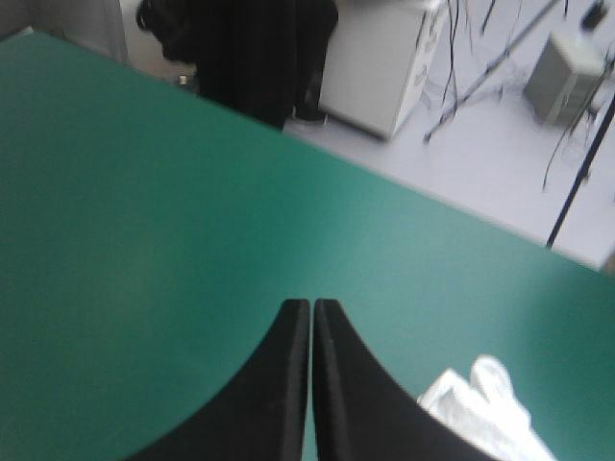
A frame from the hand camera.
Let me check the distance from the point at <36, 236> to the point at <424, 178>. Answer in m. Number only.
1.69
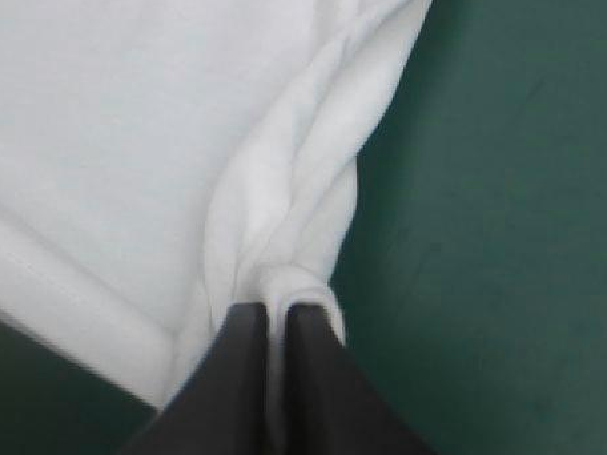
Let me check the distance from the point at <225, 421> to the point at <595, 25>. Answer in m. Number only.
0.25
